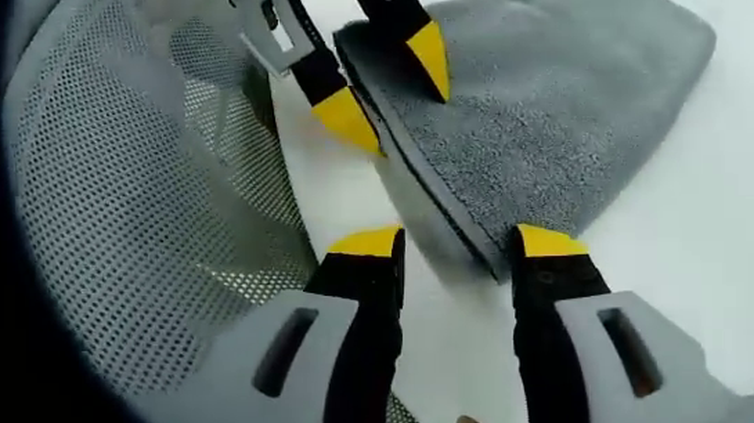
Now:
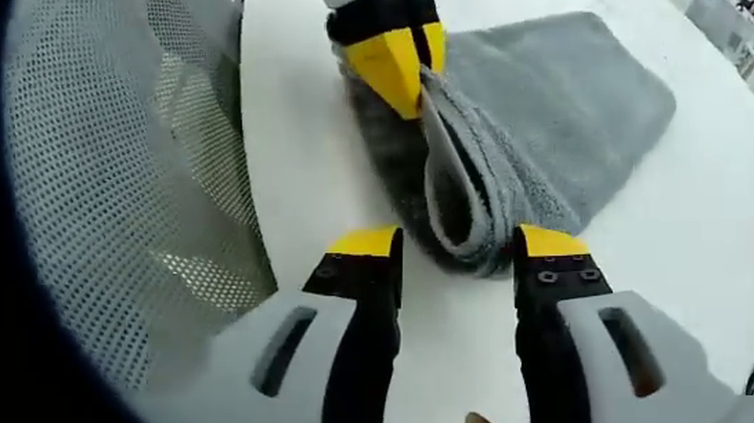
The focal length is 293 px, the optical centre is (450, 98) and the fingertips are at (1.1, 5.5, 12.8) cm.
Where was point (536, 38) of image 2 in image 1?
out of view
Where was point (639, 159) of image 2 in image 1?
[683, 99]
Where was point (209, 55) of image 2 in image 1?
[239, 75]
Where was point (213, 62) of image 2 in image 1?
[243, 80]
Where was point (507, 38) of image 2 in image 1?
out of view
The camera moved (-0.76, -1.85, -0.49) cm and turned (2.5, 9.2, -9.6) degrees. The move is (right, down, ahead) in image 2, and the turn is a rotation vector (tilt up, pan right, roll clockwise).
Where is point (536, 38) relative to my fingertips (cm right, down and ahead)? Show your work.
Same point in image 1: out of view, so can't triangulate
Depth by eye: about 29.6 cm
Right of the camera: about 9.0 cm
Down from the camera: about -6.4 cm
From the fingertips = (right, down, depth) - fingertips = (9.0, -6.4, 29.6) - (1.1, 5.5, 12.8) = (7.9, -11.9, 16.8) cm
Between the fingers? no
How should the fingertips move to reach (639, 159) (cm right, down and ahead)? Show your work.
Same point in image 1: (683, 99)
Lens distortion: too large to triangulate
Depth by eye: about 23.0 cm
Right of the camera: about 17.9 cm
Down from the camera: about 5.8 cm
From the fingertips = (right, down, depth) - fingertips = (17.9, 5.8, 23.0) - (1.1, 5.5, 12.8) = (16.8, 0.3, 10.2) cm
Between the fingers? no
